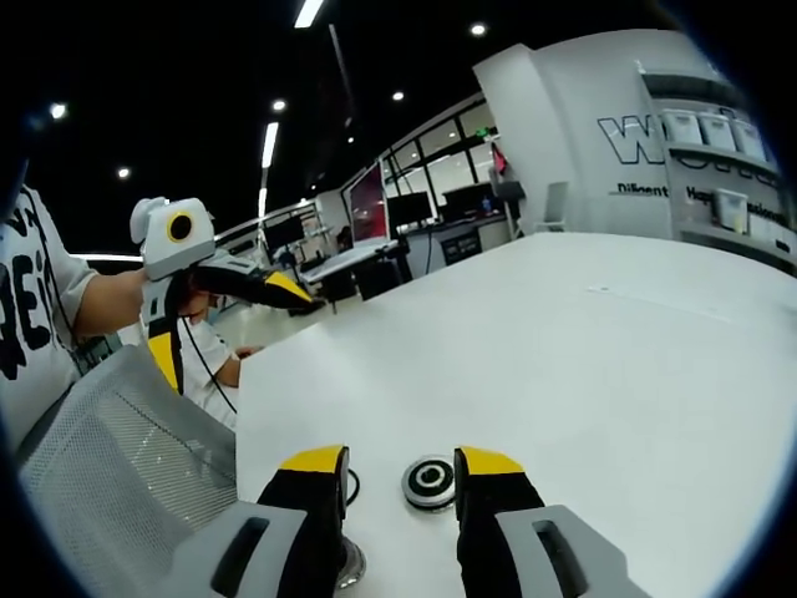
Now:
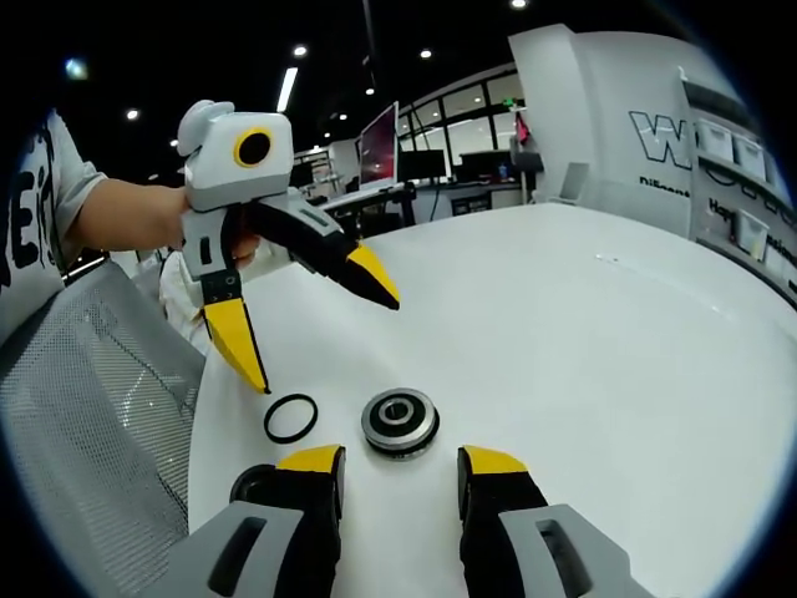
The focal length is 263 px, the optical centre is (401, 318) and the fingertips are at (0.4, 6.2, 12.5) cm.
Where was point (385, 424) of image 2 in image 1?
[421, 486]
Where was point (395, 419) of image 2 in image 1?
[429, 482]
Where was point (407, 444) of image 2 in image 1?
[438, 502]
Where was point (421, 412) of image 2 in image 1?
[450, 477]
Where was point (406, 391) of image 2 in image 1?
[437, 458]
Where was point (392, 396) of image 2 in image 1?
[426, 463]
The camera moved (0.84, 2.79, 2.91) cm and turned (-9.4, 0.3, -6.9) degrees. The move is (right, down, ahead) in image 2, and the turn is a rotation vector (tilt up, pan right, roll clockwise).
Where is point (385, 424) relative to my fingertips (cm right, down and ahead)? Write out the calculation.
Same point in image 1: (421, 486)
Lens distortion: noticeable, but triangulation still works here
With the camera's turn undone = (421, 486) rotated by (9.4, -0.3, 6.9) degrees = (402, 432)
Parallax in x = 402 - 385 = 17 px
Pixels from centre = 402 - 401 = 1 px
Depth = (focal length · move right - pixels from centre · move ahead) / parallax = (263 · 0.84 - 1 · 2.91) / 17 = (220.92 - 2.91) / 17 = 218.01 / 17 = 12.8 cm
Right of the camera ≈ -0.8 cm
Down from the camera ≈ 5.5 cm
Offset = (right, down, depth) - fingertips = (-0.8, 5.5, 12.8) - (0.4, 6.2, 12.5) = (-1.2, -0.7, 0.3) cm
Would the fingertips close on that exact spot? yes
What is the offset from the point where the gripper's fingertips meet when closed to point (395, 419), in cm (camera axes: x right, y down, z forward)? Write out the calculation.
Same point in image 1: (429, 482)
Lens distortion: too large to triangulate
Estimated depth ≈ 13.6 cm
Right of the camera ≈ -0.3 cm
Down from the camera ≈ 5.5 cm
Offset = (right, down, depth) - fingertips = (-0.3, 5.5, 13.6) - (0.4, 6.2, 12.5) = (-0.7, -0.7, 1.1) cm
Would the fingertips close on that exact spot? maybe
